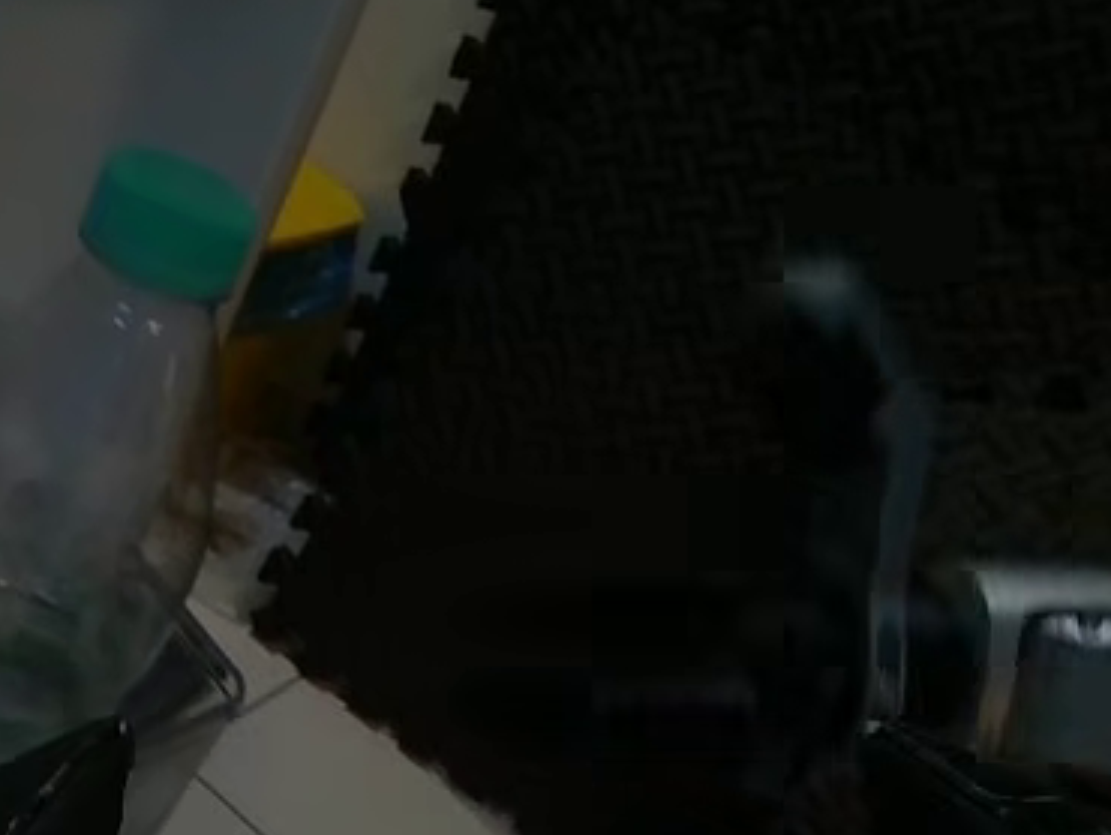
### How wide must the gripper open to fit around the green cap? Tell me briefly.
Around 32 millimetres, I'd say.

### How far apart are the bottle at pixel (x=61, y=545) and the green cap at pixel (x=169, y=226) in real space, point to point? Tell me briefly.
Estimated: 83 millimetres.

